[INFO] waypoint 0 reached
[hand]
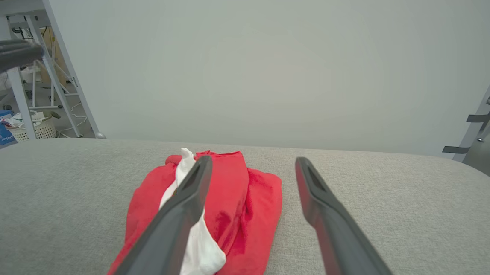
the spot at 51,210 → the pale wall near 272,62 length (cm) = 51.6
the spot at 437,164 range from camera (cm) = 36.6
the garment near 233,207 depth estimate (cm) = 19.7
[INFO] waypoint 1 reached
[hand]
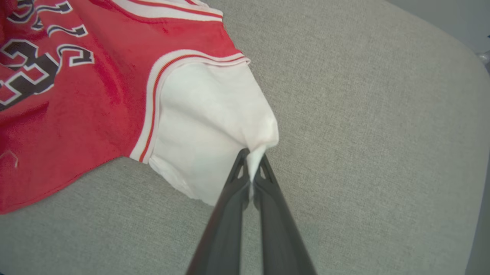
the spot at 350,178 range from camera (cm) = 19.0
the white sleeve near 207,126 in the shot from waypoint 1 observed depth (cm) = 14.9
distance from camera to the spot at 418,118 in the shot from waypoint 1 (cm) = 20.9
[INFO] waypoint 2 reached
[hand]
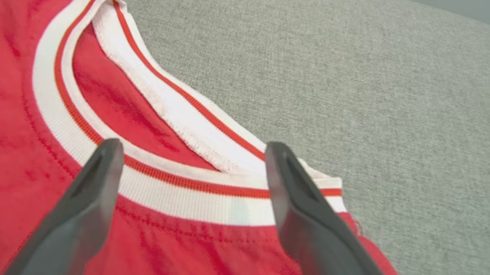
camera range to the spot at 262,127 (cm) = 17.2
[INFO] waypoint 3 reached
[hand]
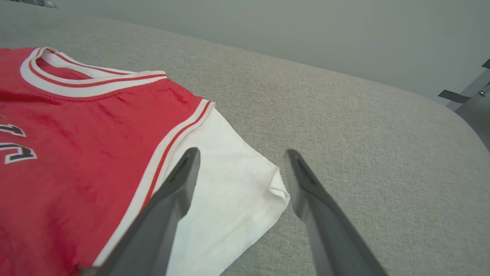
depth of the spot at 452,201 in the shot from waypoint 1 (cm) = 20.3
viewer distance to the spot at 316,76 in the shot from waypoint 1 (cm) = 20.1
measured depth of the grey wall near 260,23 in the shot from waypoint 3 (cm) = 49.1
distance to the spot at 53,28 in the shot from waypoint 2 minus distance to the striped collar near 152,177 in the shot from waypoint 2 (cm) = 2.3
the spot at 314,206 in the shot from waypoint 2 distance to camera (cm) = 8.7
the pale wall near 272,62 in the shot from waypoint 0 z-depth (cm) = 54.1
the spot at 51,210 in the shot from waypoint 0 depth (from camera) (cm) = 27.3
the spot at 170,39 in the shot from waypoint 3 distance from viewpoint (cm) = 32.7
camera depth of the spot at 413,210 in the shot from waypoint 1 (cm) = 19.4
